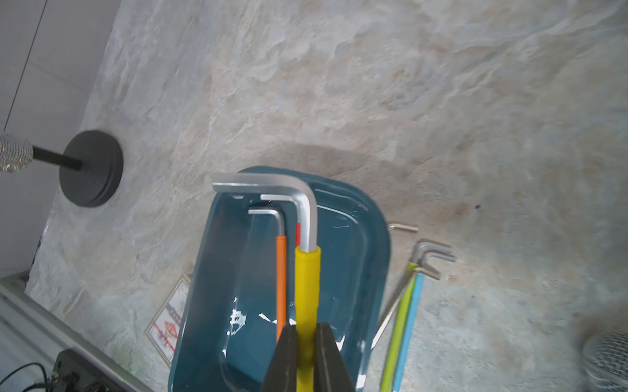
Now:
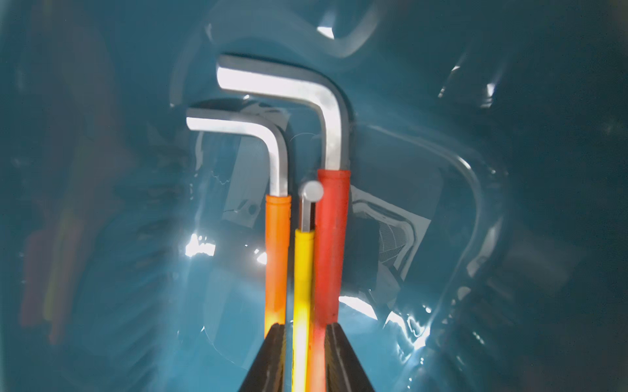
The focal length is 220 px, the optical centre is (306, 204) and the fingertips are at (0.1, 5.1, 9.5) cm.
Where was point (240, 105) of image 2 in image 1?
[267, 203]
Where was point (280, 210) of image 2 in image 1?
[281, 242]
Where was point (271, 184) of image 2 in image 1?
[278, 231]
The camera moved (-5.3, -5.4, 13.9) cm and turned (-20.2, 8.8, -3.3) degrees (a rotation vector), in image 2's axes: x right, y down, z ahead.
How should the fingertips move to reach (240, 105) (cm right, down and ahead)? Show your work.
Same point in image 1: (267, 203)
Lens distortion: small
With the camera's turn undone = (267, 203) rotated by (20.2, -8.8, 3.3) degrees = (229, 116)
Shift in x = 229 - 240 = -11 px
Pixels from centre = 229 - 306 = -77 px
Depth = (focal length * move right - pixels from centre * move ahead) / shift = (220 * (-5.3) - (-77) * 13.9) / (-11) = (-1166 - (-1070.3)) / (-11) = -95.7 / (-11) = 8.7 cm
Right of the camera: about -2.6 cm
Down from the camera: about -3.6 cm
From the fingertips = (right, down, depth) - fingertips = (-2.6, -3.6, 8.7) - (0.1, 5.1, 9.5) = (-2.7, -8.7, -0.8) cm
If I closed now, would that point be between the fingertips? no
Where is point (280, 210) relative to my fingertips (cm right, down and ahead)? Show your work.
Same point in image 1: (281, 242)
Lens distortion: small, but non-square pixels can throw off triangulation
Depth: about 9.2 cm
Right of the camera = (x - centre x) * depth / focal length = (280 - 306) * 9.2 / 220 = -1.1 cm
Down from the camera = (y - centre y) * depth / focal length = (210 - 204) * 9.2 / 220 = 0.3 cm
From the fingertips = (right, down, depth) - fingertips = (-1.1, 0.3, 9.2) - (0.1, 5.1, 9.5) = (-1.2, -4.8, -0.3) cm
If I closed now, would that point be between the fingertips? no
